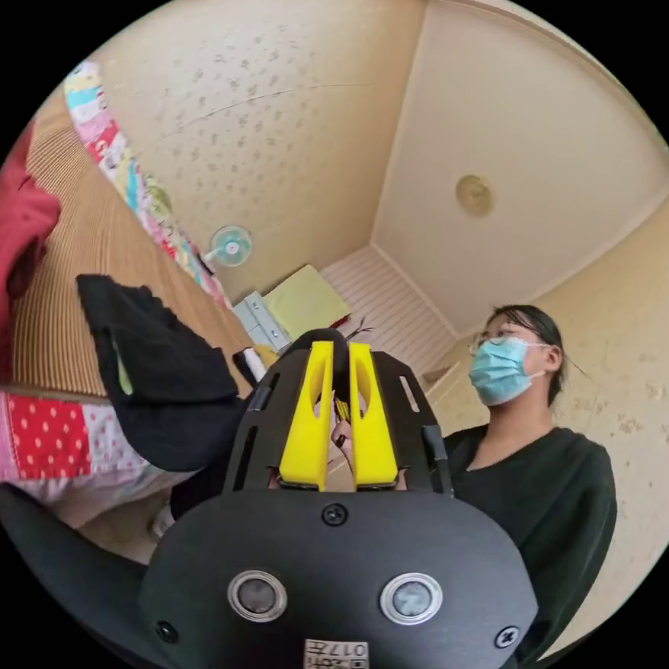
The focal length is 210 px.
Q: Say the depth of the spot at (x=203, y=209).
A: ~182 centimeters
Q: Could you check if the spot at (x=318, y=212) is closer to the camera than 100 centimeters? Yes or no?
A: no
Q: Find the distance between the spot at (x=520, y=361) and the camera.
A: ~42 centimeters
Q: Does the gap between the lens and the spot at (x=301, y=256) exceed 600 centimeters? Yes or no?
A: no
